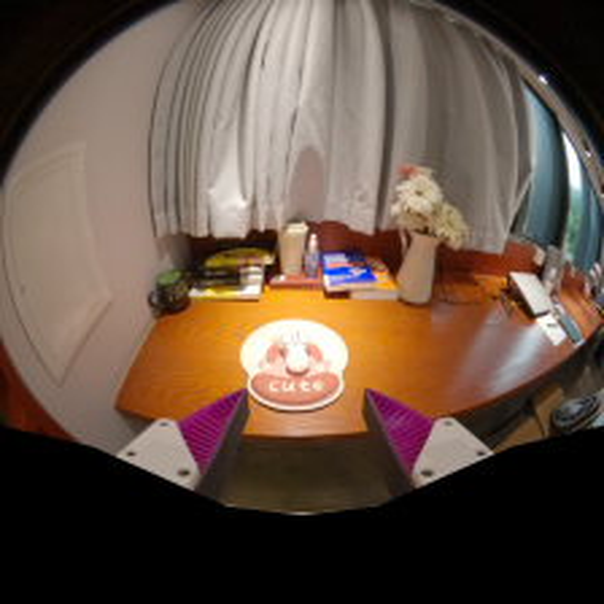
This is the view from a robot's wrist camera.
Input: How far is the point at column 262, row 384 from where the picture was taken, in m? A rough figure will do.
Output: I'd say 0.42 m.
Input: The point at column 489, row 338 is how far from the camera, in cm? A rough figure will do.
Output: It's 54 cm away.
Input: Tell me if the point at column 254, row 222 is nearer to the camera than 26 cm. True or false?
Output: false
